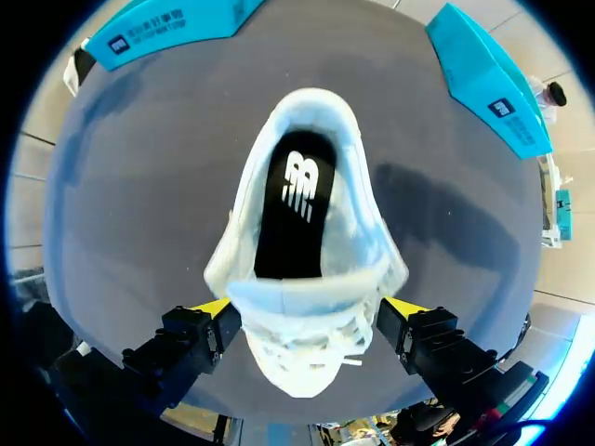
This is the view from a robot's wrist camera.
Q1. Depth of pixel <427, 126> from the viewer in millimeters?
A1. 230

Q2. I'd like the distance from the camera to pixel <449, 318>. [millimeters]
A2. 65

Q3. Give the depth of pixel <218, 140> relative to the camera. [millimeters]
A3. 193

